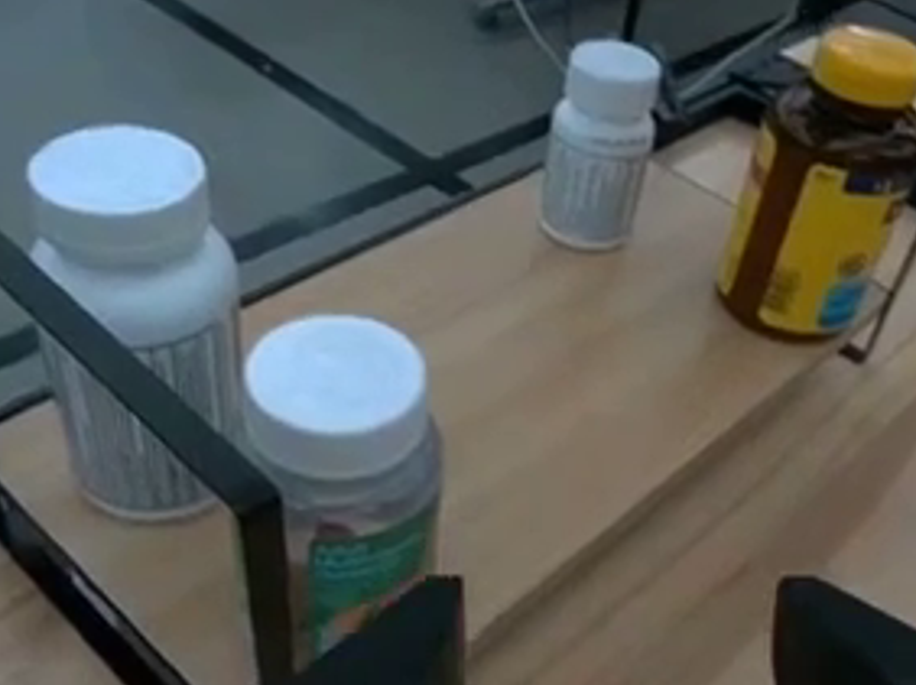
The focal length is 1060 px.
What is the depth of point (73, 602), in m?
0.392
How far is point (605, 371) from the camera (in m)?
0.485
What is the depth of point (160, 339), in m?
0.332
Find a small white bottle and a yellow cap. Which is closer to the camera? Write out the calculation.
Small white bottle: at (599, 150), depth: about 50.9 cm
Yellow cap: at (872, 63), depth: about 43.0 cm
Comparison: 43.0 < 50.9
Closer: yellow cap
